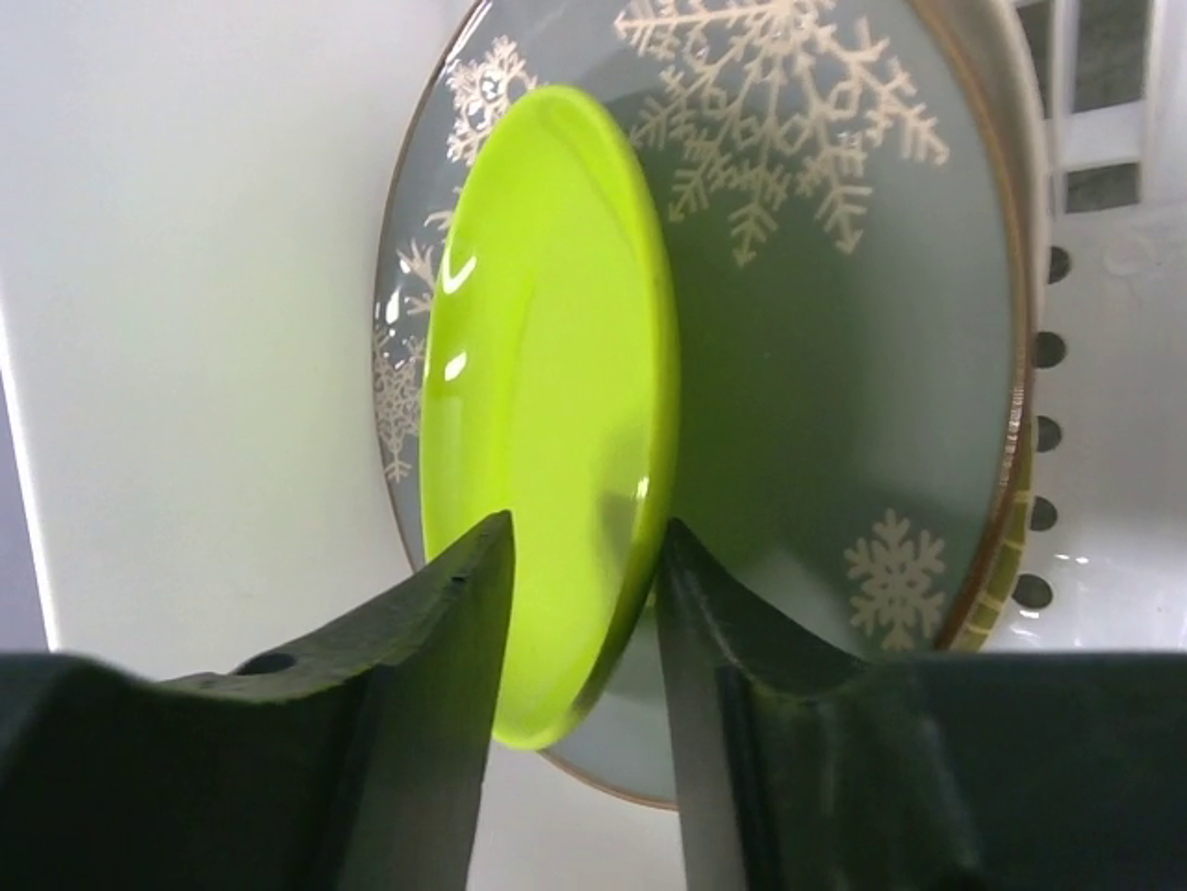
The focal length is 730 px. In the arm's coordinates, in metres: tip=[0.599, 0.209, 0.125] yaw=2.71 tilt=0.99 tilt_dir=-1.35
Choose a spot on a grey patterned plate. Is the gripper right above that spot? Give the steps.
Grey patterned plate: at (846, 214)
Where the gripper would land: (630, 518)
Error right in the image ~ 0.040 m
Error up in the image ~ 0.062 m
Image right, in the arm's axes = (cos(yaw), sin(yaw)) = (cos(2.71), sin(2.71)) = (-0.908, 0.418)
Image up, in the arm's axes = (-sin(yaw), cos(yaw)) = (-0.418, -0.908)
Move = error right * image right + error up * image up = 0.040 * (-0.908, 0.418) + 0.062 * (-0.418, -0.908) = (-0.062, -0.040) m
New position = tip + move = (0.599, 0.209) + (-0.062, -0.040) = (0.537, 0.169) m
Distance to move = sqrt((-0.062)**2 + (-0.040)**2) = 0.074 m
Lined up (within 0.02 m)? 0.074 >= 0.02, so no
